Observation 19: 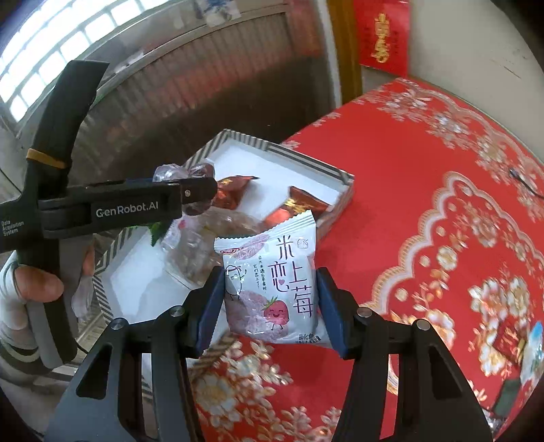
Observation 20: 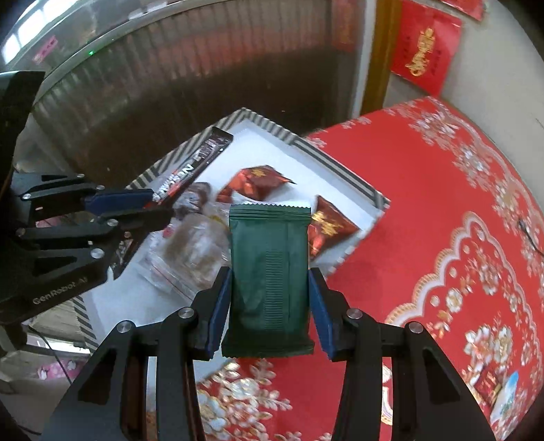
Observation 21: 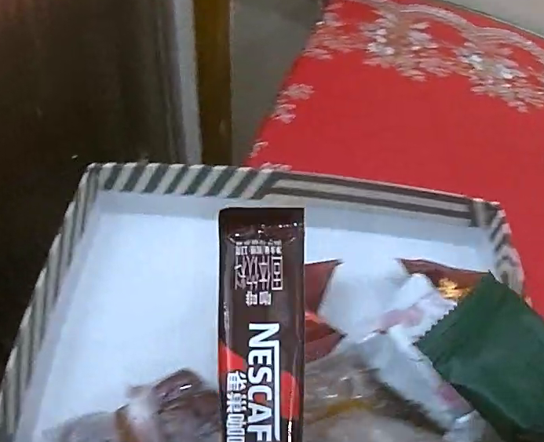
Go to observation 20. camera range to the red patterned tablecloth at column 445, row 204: 0.209 metres.
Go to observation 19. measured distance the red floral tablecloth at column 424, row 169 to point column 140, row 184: 0.305 metres.
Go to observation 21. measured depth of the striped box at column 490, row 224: 0.247 metres.
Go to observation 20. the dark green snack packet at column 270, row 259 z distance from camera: 0.119 metres.
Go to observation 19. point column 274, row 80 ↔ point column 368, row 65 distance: 0.301 metres.
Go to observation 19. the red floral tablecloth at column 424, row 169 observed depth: 0.217 metres.
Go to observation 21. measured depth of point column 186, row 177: 0.246 metres.
